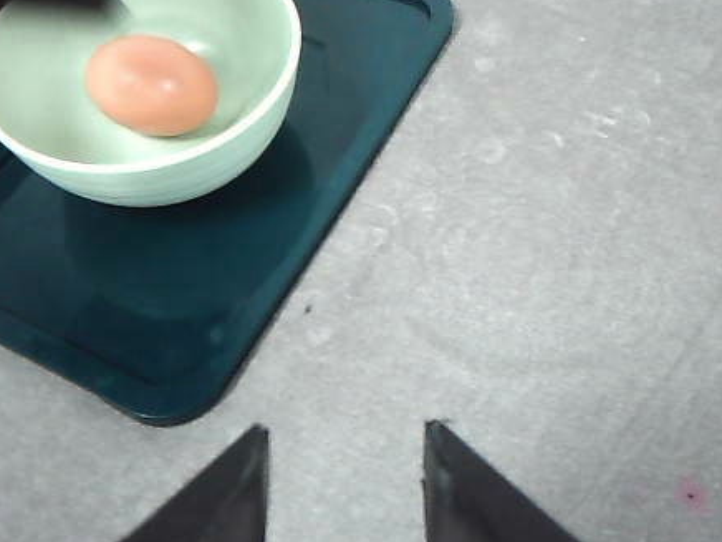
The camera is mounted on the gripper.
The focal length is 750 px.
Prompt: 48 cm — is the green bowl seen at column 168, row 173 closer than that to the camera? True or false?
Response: True.

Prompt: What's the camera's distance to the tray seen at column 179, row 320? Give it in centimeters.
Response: Approximately 30.4 cm.

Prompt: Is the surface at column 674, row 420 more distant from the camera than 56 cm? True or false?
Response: False.

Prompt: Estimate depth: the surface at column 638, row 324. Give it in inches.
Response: Approximately 12.0 in.

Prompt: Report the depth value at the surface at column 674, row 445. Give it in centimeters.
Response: Approximately 28.0 cm.

